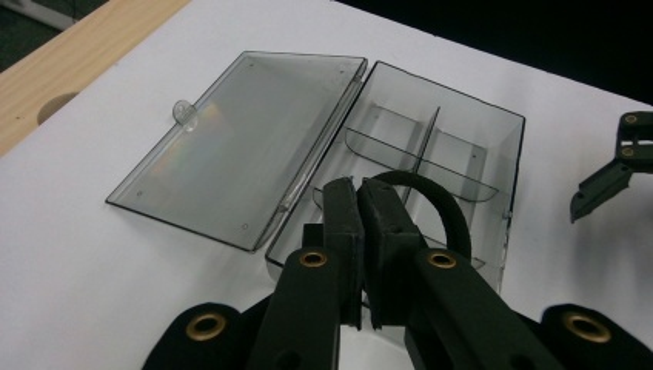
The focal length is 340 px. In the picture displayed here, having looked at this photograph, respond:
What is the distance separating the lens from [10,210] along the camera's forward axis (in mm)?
218

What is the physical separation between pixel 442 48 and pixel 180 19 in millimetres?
271

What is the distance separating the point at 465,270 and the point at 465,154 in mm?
232

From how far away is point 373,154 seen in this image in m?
0.26

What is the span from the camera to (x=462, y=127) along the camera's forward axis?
0.28m

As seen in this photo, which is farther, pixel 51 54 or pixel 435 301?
pixel 51 54

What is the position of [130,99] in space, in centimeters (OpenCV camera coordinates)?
(-16.3, -7.1, 27.6)

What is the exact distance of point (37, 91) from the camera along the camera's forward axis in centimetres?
30.1

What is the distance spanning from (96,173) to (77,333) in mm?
108

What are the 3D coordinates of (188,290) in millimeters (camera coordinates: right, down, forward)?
(-84, 64, 204)

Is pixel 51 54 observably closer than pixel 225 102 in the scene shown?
No

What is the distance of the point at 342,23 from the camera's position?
1.168 feet

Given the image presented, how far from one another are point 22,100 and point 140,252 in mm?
208

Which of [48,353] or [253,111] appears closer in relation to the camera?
[48,353]

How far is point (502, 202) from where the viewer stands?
0.22 meters

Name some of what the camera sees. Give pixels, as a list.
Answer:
- clear box (470, 145)

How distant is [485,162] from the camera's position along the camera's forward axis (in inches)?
10.94

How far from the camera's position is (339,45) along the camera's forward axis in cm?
33.9
